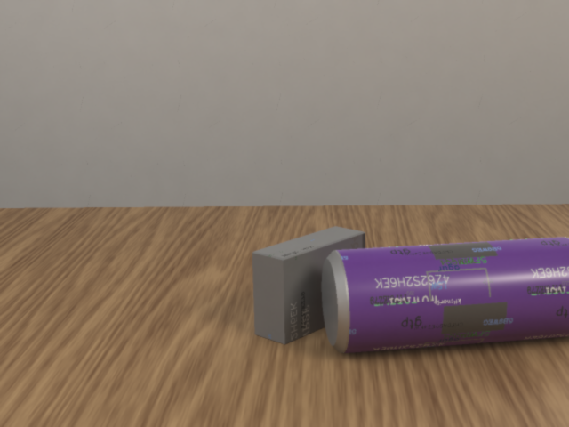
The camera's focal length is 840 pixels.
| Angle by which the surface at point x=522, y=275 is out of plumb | 35 deg |
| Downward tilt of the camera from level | 13 deg |
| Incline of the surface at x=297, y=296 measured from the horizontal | 90 deg |
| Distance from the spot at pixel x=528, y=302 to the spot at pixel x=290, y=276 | 122 mm |
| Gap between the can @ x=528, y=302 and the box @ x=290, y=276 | 4 mm |
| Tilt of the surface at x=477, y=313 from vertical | 4 deg |
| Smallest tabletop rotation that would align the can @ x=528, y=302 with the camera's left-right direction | 8 deg |
